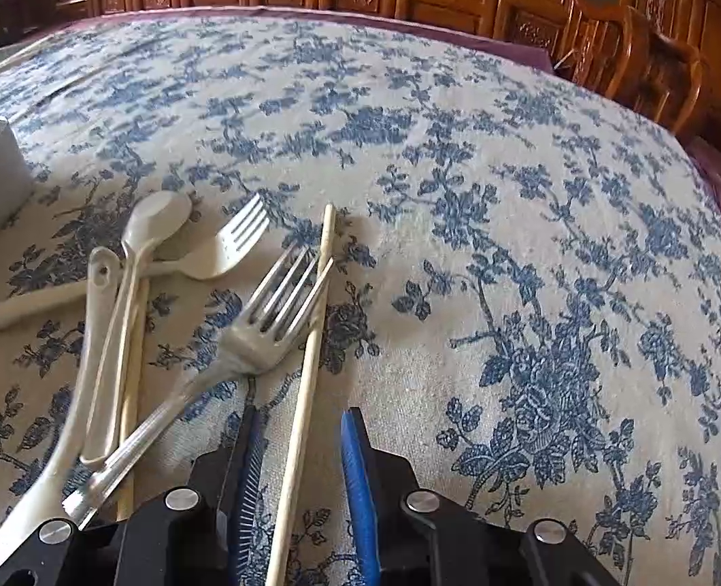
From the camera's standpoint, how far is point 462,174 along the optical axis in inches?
9.97

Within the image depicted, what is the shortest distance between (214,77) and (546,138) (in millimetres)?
294

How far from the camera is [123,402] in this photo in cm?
13.3

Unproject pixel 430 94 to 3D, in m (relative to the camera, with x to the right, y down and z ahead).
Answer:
(0.065, -0.172, 0.334)

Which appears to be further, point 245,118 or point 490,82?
point 490,82

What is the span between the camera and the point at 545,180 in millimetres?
265

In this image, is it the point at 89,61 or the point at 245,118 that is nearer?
the point at 245,118

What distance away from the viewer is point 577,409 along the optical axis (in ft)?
0.51

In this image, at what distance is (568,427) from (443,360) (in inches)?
2.40

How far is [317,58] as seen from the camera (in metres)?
0.37

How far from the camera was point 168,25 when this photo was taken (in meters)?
0.48

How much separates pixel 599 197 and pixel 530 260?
0.12 meters

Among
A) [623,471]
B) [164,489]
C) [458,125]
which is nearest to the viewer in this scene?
[164,489]

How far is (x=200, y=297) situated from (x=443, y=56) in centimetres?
40.4

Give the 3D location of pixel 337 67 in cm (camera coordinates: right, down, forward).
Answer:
(-1.6, -21.6, 35.9)

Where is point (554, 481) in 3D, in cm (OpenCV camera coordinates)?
(7.6, 6.9, 13.5)

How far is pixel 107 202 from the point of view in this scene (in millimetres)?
208

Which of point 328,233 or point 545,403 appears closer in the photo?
point 545,403

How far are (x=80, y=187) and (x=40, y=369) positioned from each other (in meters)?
0.13

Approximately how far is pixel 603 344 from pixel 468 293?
7.5cm

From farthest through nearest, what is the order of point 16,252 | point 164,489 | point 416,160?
1. point 416,160
2. point 16,252
3. point 164,489

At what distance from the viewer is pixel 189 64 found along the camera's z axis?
356 millimetres

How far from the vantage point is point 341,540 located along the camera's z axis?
0.382 ft
